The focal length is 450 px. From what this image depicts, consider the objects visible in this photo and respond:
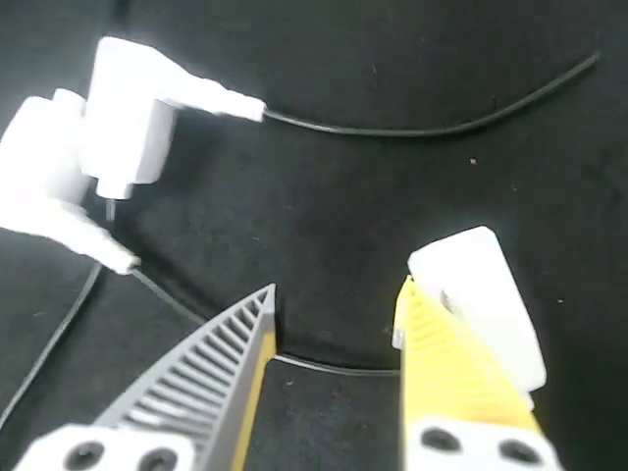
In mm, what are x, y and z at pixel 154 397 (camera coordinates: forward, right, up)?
(86, -29, -32)

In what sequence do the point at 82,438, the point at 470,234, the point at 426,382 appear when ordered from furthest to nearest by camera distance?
the point at 470,234 → the point at 426,382 → the point at 82,438

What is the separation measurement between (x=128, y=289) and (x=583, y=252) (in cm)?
16.7

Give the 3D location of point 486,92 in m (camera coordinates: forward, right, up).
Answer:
(0.167, 0.068, 0.051)

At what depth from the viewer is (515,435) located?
73 millimetres

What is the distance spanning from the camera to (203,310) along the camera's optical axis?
0.170 metres

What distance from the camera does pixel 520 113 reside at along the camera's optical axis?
16.5 centimetres

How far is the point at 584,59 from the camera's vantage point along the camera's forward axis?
16.4 centimetres

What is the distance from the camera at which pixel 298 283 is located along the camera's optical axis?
0.166 metres

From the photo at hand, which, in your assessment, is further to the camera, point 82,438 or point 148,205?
point 148,205

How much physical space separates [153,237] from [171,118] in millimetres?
47

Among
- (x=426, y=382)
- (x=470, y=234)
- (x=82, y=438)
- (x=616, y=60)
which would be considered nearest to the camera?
(x=82, y=438)

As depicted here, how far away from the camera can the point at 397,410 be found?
0.509 feet

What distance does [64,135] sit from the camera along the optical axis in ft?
0.549

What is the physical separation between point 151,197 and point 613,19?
0.189 metres

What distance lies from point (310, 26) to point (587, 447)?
182mm

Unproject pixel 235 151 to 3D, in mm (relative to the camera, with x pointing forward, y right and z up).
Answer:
(178, -27, 31)

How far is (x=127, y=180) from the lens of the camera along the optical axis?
16.5cm

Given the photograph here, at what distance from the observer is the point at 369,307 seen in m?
0.161

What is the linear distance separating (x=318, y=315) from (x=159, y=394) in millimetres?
83

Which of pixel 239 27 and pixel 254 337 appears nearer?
pixel 254 337

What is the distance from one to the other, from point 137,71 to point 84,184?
53 millimetres

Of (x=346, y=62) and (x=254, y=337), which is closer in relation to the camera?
(x=254, y=337)
